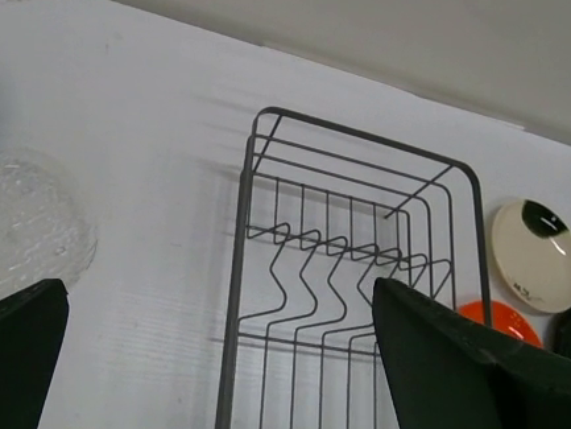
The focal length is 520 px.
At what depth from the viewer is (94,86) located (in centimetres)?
52.6

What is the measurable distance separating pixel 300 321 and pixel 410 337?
0.425 metres

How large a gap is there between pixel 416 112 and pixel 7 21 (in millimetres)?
506

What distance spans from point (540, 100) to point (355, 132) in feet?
1.243

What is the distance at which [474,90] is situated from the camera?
728mm

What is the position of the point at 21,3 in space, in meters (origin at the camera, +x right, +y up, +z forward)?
(-0.277, 0.222, 0.523)

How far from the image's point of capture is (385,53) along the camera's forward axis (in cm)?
66.3

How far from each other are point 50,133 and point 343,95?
35.9 centimetres

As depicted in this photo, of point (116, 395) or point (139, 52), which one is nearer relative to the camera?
point (116, 395)

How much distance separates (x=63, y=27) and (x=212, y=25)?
171 millimetres

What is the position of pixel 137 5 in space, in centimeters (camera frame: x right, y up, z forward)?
(-16.9, 23.8, 58.2)

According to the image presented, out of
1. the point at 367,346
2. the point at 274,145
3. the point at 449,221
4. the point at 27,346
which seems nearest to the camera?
the point at 27,346

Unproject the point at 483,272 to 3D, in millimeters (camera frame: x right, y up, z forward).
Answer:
(189, -56, 512)

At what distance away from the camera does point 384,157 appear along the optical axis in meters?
0.661

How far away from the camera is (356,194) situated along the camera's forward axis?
62.2 cm

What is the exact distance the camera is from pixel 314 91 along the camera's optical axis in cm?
65.1

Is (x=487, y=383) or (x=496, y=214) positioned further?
(x=496, y=214)

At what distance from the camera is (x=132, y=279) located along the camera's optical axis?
0.475 metres

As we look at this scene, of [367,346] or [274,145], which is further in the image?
[274,145]

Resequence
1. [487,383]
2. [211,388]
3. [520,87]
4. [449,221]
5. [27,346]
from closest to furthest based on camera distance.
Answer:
[487,383] < [27,346] < [211,388] < [449,221] < [520,87]

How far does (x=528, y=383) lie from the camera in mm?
74

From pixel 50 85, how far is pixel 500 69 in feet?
1.783

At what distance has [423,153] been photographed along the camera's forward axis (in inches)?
21.02
